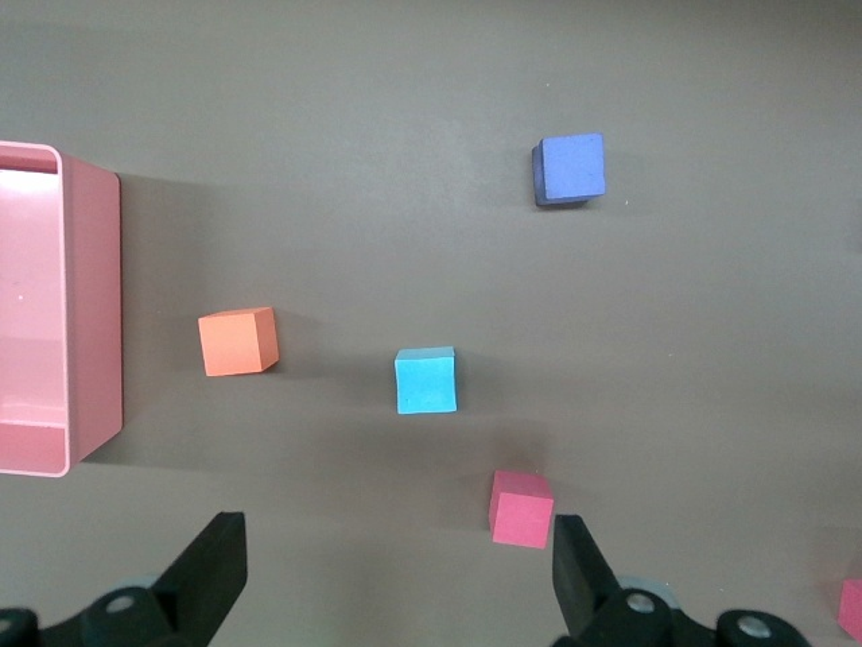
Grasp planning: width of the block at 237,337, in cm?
about 7.8 centimetres

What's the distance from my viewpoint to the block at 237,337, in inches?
about 21.2 inches

